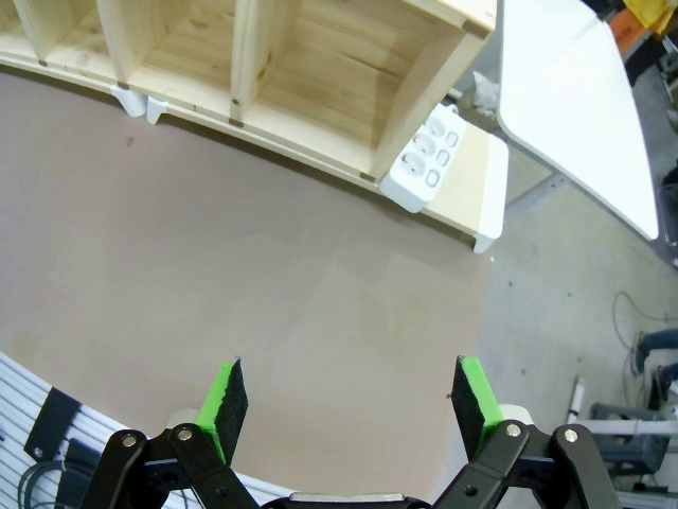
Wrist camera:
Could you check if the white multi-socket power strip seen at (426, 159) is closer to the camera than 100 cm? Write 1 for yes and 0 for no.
1

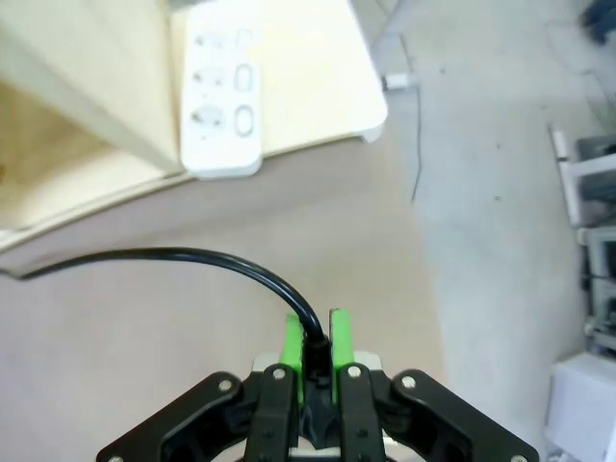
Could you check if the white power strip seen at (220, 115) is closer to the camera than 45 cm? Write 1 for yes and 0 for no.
1

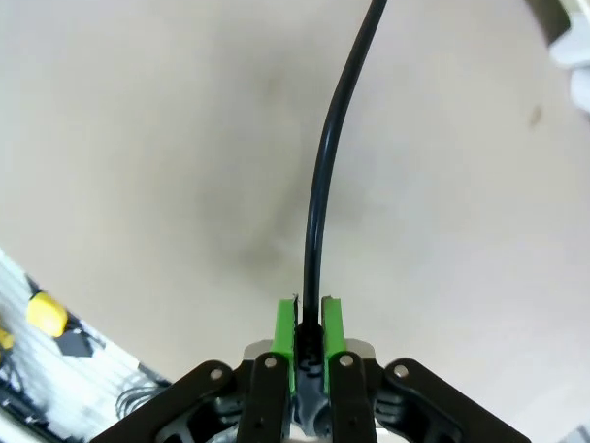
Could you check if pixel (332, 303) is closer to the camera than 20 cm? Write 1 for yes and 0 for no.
1

